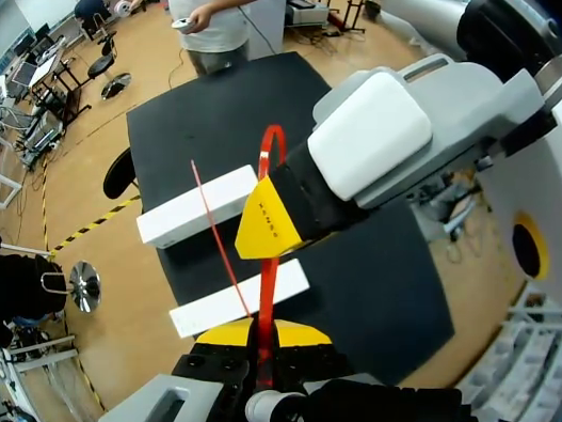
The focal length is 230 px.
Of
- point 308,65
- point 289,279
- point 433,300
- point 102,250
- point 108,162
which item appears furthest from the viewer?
point 108,162

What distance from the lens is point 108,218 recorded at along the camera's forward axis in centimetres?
126.1

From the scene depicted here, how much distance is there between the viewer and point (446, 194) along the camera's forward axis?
3.750 ft

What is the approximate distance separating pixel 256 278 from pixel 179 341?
43.82 inches

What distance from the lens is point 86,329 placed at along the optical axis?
103.2cm

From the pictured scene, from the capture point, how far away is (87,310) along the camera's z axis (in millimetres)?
1066

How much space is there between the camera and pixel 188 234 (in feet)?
1.653

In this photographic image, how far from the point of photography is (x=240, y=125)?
620 mm

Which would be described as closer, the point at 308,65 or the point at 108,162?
the point at 308,65

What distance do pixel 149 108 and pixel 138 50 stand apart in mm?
2324

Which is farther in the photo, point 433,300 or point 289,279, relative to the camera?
point 433,300

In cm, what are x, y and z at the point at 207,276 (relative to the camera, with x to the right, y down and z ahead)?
(-17.6, 15.6, 50.6)

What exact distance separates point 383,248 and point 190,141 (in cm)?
61.5

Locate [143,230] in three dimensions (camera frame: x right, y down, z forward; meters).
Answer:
(-0.291, 0.038, 0.415)

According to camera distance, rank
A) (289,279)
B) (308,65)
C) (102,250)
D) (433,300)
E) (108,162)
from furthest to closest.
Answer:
1. (108,162)
2. (102,250)
3. (308,65)
4. (433,300)
5. (289,279)

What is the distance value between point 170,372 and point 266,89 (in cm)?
161.2

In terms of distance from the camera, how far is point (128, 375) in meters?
0.985

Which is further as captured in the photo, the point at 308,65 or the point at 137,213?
the point at 137,213

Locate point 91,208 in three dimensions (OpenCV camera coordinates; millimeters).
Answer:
(-1429, -41, 1267)

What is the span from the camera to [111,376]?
3.135 feet

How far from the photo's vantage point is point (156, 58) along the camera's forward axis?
172.1 cm

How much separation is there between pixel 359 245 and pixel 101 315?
5.481 feet

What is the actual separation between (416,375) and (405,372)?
1.170 meters
